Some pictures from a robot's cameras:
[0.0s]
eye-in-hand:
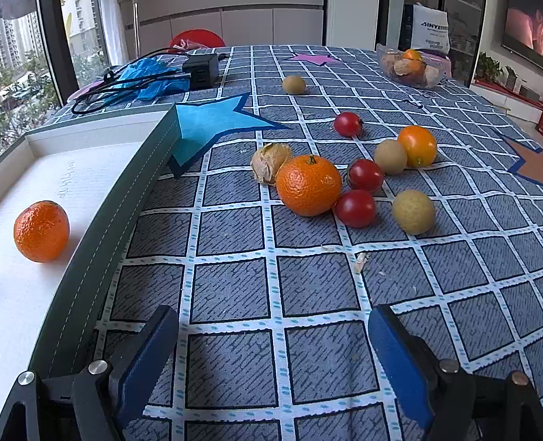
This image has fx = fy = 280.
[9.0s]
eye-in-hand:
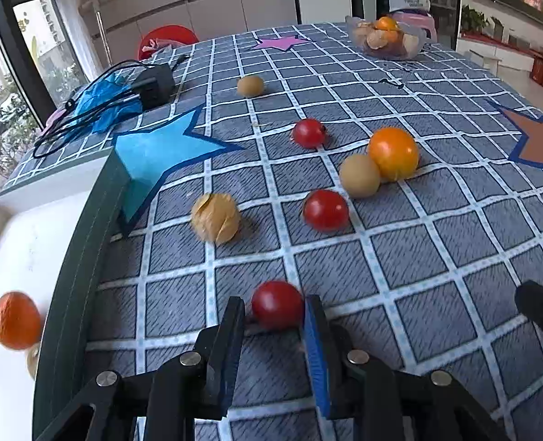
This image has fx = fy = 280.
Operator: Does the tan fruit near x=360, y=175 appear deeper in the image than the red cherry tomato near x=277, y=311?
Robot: Yes
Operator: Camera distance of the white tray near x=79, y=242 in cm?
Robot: 13.7
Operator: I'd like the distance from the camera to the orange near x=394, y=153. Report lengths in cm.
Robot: 15.5
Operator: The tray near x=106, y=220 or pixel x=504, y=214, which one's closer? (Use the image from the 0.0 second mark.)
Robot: tray near x=106, y=220
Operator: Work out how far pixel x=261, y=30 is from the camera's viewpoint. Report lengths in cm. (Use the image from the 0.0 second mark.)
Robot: 131.2
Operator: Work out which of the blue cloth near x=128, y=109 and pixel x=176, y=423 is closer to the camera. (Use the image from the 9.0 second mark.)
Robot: pixel x=176, y=423
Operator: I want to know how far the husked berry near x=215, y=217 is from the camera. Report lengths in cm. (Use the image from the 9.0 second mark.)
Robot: 14.4
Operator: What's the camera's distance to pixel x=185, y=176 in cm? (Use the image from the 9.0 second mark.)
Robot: 20.2
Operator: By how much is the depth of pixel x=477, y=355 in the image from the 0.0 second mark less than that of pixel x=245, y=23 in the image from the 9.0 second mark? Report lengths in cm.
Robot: 115.3
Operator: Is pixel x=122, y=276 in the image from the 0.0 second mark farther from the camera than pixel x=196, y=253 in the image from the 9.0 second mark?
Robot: No
